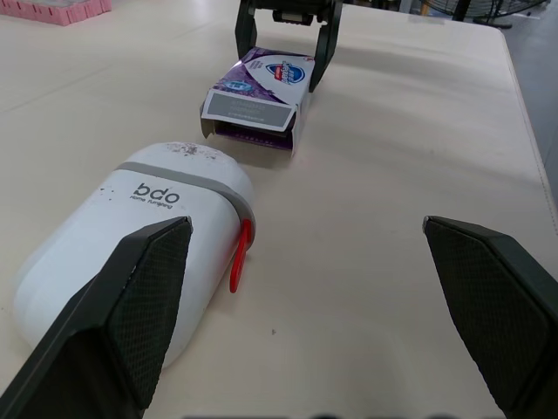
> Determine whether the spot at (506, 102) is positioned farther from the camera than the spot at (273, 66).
Yes
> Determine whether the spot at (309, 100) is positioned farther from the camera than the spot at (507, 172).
Yes
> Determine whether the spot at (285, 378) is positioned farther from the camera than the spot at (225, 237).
No
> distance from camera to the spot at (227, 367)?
117 millimetres
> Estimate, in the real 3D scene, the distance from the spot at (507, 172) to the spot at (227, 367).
219 millimetres
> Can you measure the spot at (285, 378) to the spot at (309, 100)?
209 millimetres
